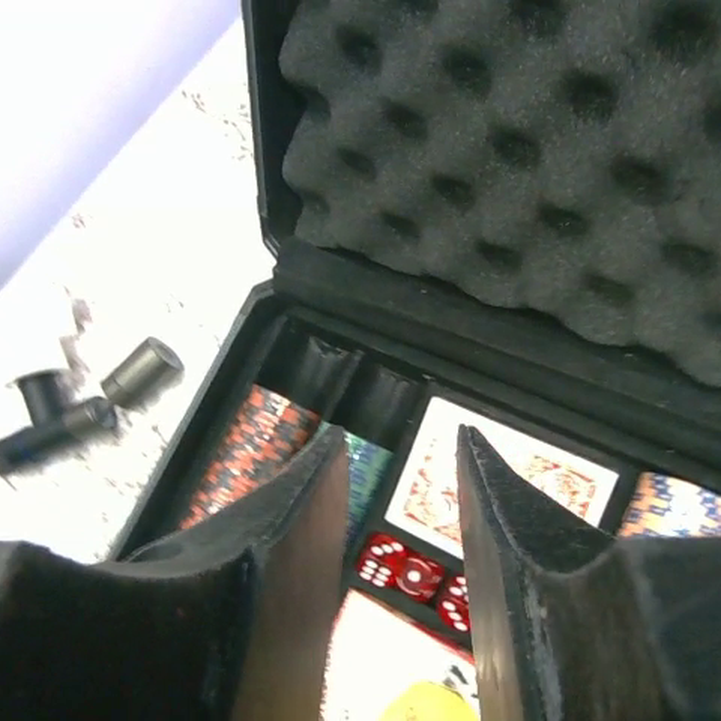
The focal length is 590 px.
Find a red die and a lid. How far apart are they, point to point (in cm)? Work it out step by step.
Red die: pixel (388, 564), depth: about 27.9 cm
Lid: pixel (666, 176), depth: about 21.4 cm
Difference across the image: about 19.5 cm
Depth difference = 27.9 - 21.4 = 6.5 cm
Distance = sqrt(difference across the image^2 + depth difference^2) = sqrt(19.5^2 + 6.5^2) = 20.6 cm
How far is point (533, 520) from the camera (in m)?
0.09
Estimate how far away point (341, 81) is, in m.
0.26
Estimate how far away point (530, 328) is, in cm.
26.7
